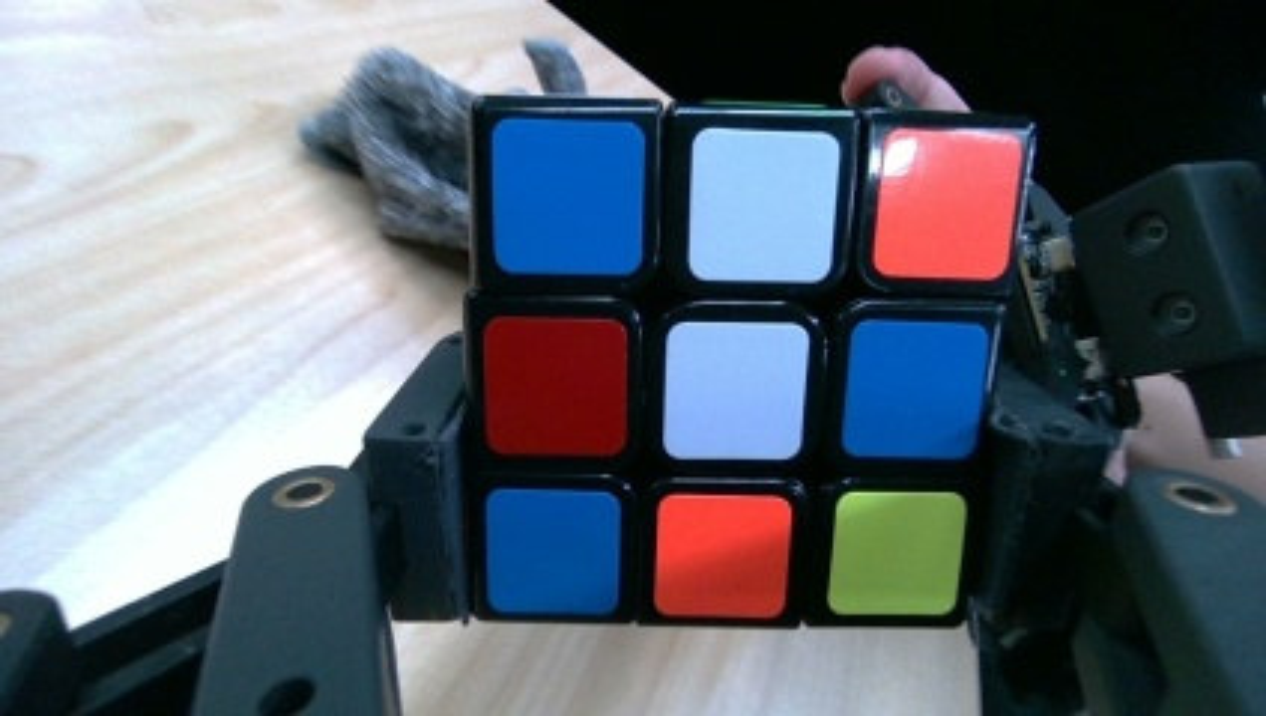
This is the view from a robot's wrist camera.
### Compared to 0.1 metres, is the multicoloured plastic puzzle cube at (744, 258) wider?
Nope

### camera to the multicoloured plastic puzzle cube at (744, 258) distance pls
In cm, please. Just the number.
7.4

